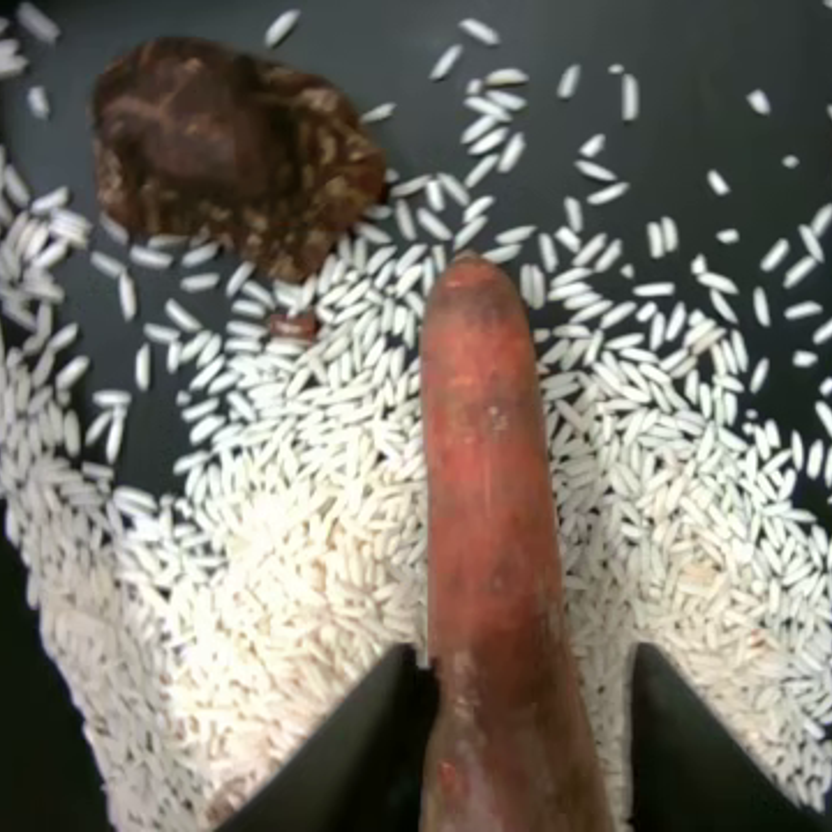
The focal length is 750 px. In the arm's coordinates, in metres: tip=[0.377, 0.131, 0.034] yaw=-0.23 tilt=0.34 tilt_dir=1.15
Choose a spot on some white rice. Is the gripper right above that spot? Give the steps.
White rice: pixel (290, 544)
Spot straight below the gripper: (520, 673)
Error right in the picture: about -0.039 m
Error up in the picture: about 0.006 m
Picture right, in the arm's axes = (cos(yaw), sin(yaw)) = (cos(-0.23), sin(-0.23)) = (0.974, -0.228)
Picture up, in the arm's axes = (-sin(yaw), cos(yaw)) = (0.228, 0.974)
Move = error right * picture right + error up * picture up = -0.039 * (0.974, -0.228) + 0.006 * (0.228, 0.974) = (-0.037, 0.015) m
New position = tip + move = (0.377, 0.131) + (-0.037, 0.015) = (0.340, 0.146) m
Length of the move = sqrt((-0.037)^2 + 0.015^2) = 0.040 m
Lined up (within 0.02 m)? 0.040 >= 0.02, so no
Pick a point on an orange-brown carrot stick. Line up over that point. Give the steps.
Orange-brown carrot stick: pixel (491, 484)
Spot straight below the gripper: (520, 673)
Error right in the picture: about -0.004 m
Error up in the picture: about 0.022 m
Picture right, in the arm's axes = (cos(yaw), sin(yaw)) = (cos(-0.23), sin(-0.23)) = (0.974, -0.228)
Picture up, in the arm's axes = (-sin(yaw), cos(yaw)) = (0.228, 0.974)
Move = error right * picture right + error up * picture up = -0.004 * (0.974, -0.228) + 0.022 * (0.228, 0.974) = (0.001, 0.022) m
New position = tip + move = (0.377, 0.131) + (0.001, 0.022) = (0.378, 0.153) m
Length of the move = sqrt(0.001^2 + 0.022^2) = 0.022 m
Lined up already (within 0.02 m)? 0.022 >= 0.02, so no
